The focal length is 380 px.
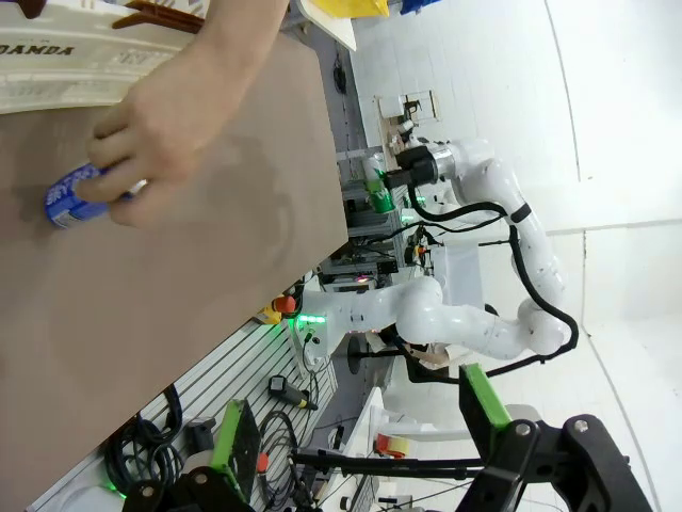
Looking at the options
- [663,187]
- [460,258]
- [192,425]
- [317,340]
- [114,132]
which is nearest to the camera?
[114,132]

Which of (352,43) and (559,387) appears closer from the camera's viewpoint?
(352,43)

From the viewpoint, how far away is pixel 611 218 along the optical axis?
3738mm

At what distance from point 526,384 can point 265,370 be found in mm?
3752

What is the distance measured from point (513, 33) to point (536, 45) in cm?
28.8

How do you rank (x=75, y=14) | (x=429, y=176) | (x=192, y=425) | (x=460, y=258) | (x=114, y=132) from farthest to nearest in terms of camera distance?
(x=460, y=258) → (x=429, y=176) → (x=192, y=425) → (x=114, y=132) → (x=75, y=14)

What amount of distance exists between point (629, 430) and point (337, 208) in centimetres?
342.0

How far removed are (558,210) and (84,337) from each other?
4.60m

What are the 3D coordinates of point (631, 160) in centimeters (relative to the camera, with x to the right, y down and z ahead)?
(319.6, -131.0, 340.1)

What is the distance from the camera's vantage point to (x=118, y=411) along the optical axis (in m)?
0.37

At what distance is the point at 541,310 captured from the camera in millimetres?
806

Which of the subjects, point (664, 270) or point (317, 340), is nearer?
point (317, 340)

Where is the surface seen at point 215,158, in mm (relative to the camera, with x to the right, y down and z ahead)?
(-212, -188, 569)

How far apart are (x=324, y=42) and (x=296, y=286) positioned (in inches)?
139.90

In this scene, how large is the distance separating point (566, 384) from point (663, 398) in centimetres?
112.5

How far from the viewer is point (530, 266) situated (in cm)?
77.5

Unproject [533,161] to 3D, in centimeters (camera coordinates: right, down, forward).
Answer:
(207.6, -129.2, 387.5)

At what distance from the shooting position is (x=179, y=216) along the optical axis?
49.4cm

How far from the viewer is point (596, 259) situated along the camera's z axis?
3.98 meters

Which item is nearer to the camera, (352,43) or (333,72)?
(352,43)

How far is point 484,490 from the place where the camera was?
0.08m

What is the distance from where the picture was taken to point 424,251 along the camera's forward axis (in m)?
2.95

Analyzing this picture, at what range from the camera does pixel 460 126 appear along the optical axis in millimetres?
4016
